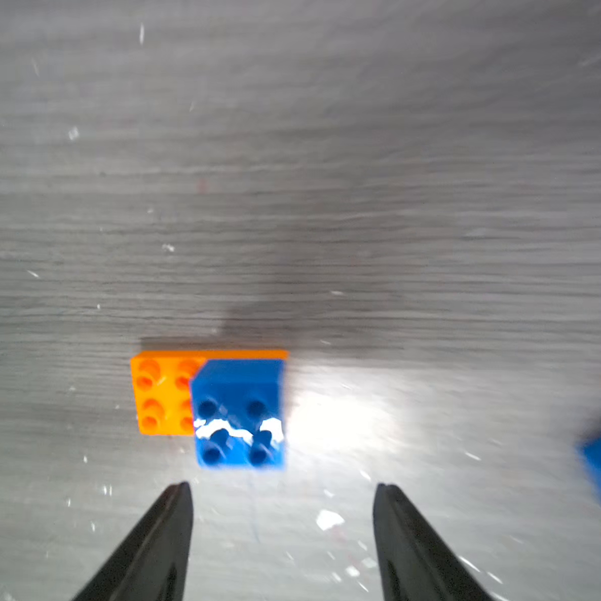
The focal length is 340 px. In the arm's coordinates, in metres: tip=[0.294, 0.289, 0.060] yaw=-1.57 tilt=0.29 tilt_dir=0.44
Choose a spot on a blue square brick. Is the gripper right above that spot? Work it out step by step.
Blue square brick: pixel (239, 415)
Where the gripper would land: (313, 410)
Gap right in the picture ≈ -0.021 m
Gap up in the picture ≈ 0.013 m
Picture right, in the arm's axes = (cos(yaw), sin(yaw)) = (cos(-1.57), sin(-1.57)) = (0.001, -1.000)
Picture up, in the arm's axes = (-sin(yaw), cos(yaw)) = (1.000, 0.001)
Move = gap right × picture right + gap up × picture up = -0.021 × (0.001, -1.000) + 0.013 × (1.000, 0.001) = (0.013, 0.021) m
Target = tip + move = (0.294, 0.289) + (0.013, 0.021) = (0.307, 0.310) m
Distance to move = √(0.013² + 0.021²) = 0.025 m
Lined up (within 0.02 m)? 0.025 ≥ 0.02, so no
